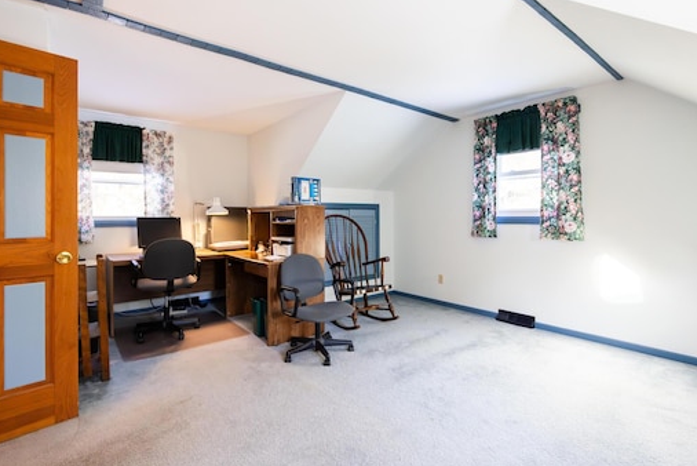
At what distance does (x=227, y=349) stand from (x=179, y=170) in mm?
2527

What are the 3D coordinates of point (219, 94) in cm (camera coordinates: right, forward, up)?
(-123, 343, 135)

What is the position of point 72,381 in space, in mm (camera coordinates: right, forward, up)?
(-1584, 2184, -846)

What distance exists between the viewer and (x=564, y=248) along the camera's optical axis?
3.39 metres

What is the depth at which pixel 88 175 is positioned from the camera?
158 inches

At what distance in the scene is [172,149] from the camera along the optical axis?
4.50m

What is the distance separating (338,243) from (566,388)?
283cm

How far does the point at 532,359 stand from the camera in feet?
9.54

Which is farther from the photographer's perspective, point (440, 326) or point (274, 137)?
point (274, 137)

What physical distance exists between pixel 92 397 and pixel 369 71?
307cm

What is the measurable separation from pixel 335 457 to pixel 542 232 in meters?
2.82

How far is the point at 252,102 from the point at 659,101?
3.70 m

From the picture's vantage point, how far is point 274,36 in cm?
234

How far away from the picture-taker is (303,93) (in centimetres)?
341

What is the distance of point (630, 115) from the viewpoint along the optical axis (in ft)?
9.53

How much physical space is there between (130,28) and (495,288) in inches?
158

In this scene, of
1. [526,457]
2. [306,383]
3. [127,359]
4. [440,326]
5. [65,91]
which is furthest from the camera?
[440,326]

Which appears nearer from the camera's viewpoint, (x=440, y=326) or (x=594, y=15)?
(x=594, y=15)

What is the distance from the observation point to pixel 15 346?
2.01 meters

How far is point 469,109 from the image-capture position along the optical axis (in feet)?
12.8

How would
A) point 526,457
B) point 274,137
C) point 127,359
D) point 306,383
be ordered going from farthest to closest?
point 274,137 → point 127,359 → point 306,383 → point 526,457

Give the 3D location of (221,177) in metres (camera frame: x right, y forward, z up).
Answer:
(-1.72, 4.91, 0.78)

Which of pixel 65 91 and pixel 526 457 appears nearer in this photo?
pixel 526 457
